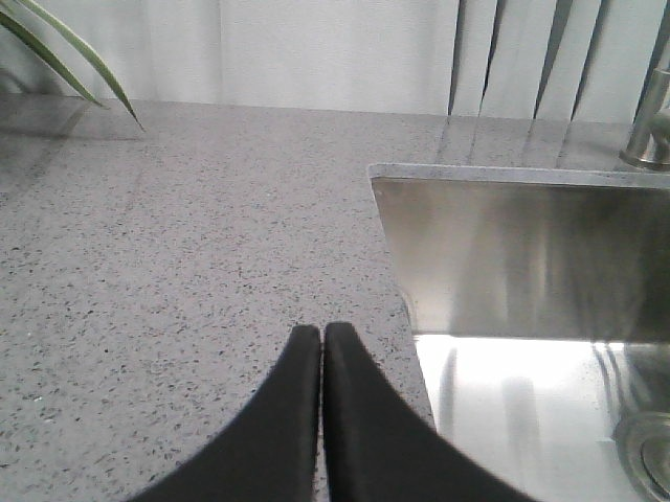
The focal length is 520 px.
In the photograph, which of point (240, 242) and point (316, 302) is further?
point (240, 242)

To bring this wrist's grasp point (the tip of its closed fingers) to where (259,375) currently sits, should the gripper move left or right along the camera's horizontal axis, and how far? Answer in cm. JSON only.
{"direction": "left", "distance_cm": 2.9}

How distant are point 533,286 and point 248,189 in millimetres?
337

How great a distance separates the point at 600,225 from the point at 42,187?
520 mm

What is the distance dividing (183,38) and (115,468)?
52.1 cm

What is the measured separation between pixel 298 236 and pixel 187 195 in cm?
10.8

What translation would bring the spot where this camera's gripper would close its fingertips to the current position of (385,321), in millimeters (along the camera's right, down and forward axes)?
(35, 21, 163)

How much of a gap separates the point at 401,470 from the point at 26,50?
2.284ft

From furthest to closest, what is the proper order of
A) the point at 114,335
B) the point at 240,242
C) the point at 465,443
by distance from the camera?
the point at 465,443, the point at 240,242, the point at 114,335

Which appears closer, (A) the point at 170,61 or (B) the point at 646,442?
(B) the point at 646,442

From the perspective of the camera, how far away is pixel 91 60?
0.443 meters

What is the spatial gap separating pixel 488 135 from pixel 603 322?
0.811 feet

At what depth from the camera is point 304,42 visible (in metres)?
0.614

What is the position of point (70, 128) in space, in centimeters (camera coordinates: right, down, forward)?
(-25.6, -10.3, 53.5)

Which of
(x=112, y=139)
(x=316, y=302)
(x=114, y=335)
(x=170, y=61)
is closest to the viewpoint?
(x=114, y=335)

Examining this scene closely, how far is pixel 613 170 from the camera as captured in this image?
520 mm

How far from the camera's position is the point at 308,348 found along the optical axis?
0.333 feet

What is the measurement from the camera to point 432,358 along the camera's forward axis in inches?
21.89

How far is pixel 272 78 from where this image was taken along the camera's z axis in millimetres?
633

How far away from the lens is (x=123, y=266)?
12.50 inches

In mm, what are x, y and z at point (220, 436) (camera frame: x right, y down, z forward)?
(-14, 29, 73)

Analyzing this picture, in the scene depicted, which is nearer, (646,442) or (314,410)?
(314,410)

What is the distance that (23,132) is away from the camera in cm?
51.9

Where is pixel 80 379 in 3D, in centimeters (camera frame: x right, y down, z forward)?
(-10.9, 6.8, 23.6)

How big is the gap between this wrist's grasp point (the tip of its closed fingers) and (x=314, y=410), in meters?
0.038

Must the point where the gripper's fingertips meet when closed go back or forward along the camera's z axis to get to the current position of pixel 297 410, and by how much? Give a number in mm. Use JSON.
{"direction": "back", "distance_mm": 40}

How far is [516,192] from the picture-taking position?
1.688 feet
